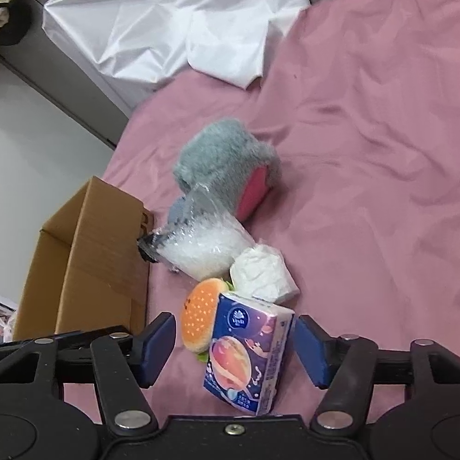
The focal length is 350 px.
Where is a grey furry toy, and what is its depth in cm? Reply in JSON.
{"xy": [239, 167], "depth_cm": 25.3}
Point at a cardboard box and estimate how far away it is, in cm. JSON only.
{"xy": [87, 276], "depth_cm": 30.2}
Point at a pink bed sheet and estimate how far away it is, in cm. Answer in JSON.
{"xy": [423, 107], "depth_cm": 22.9}
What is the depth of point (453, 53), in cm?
23.2
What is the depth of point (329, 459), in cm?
4.6
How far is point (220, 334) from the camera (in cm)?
21.9
